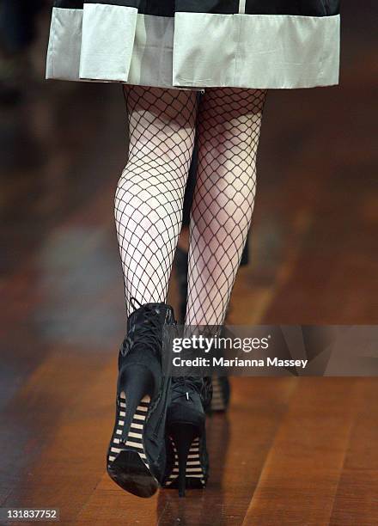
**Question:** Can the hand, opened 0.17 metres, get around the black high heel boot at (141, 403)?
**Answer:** yep

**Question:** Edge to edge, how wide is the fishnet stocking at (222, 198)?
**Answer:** about 0.10 metres

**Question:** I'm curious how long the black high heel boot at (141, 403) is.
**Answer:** about 0.29 metres

